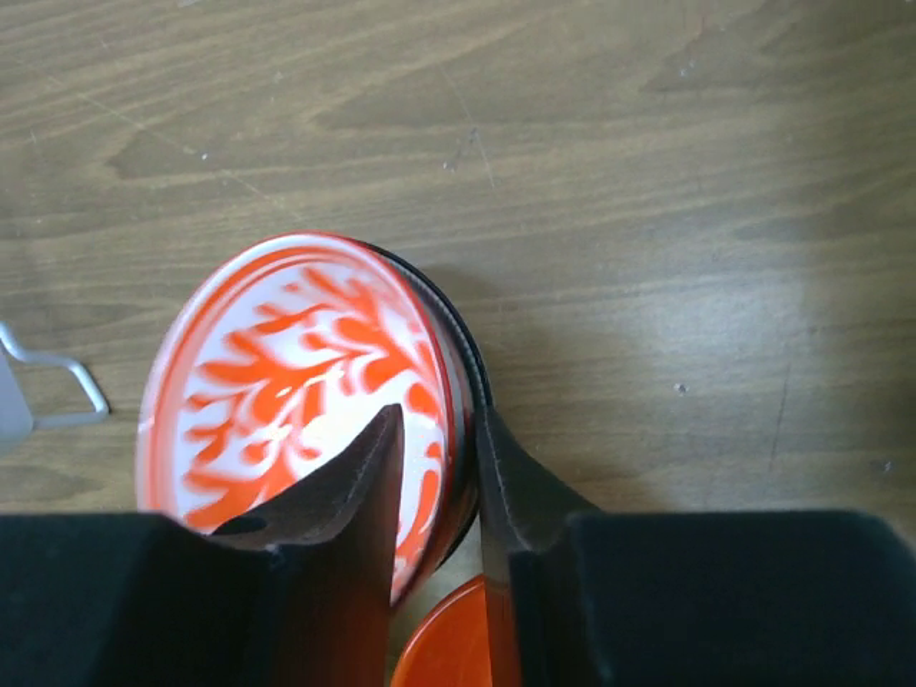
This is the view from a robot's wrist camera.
fingertips to the patterned bowl at (309,332) along approach axis: 32 millimeters
required lateral move for the patterned bowl at (309,332): left
